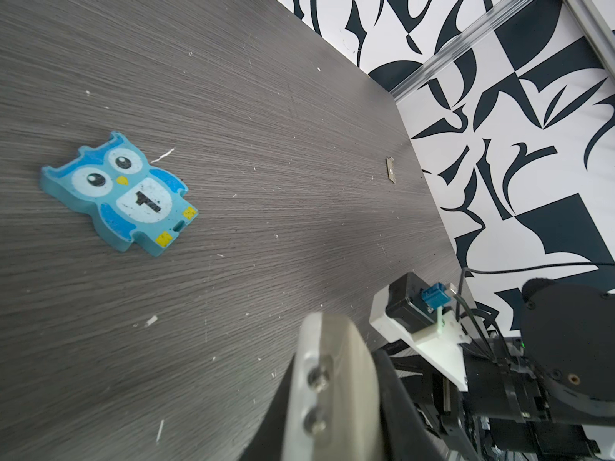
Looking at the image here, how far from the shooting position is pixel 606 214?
493mm

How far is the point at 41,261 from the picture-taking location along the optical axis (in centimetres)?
15.5

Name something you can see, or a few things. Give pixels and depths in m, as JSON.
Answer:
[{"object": "small grey cover plate", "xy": [391, 169], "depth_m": 0.541}]

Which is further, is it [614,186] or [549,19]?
[549,19]

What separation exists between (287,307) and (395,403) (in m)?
0.184

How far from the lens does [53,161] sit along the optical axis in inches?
6.78

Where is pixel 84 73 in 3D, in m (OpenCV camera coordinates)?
(-0.156, -0.105, 0.199)

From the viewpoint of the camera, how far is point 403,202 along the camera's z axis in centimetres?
53.1

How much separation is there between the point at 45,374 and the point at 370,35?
0.732 meters

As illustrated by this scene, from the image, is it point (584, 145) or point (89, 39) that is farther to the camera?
point (584, 145)

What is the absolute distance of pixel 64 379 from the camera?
0.483 ft

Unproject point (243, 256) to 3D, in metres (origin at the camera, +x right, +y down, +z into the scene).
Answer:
(-0.054, 0.021, 0.235)

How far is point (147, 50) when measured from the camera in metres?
0.240

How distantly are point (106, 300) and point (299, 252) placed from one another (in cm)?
15.9

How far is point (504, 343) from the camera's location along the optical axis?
0.198 metres

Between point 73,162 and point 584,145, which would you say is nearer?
point 73,162

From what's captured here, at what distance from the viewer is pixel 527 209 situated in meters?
0.593

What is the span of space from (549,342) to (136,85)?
33.4 cm
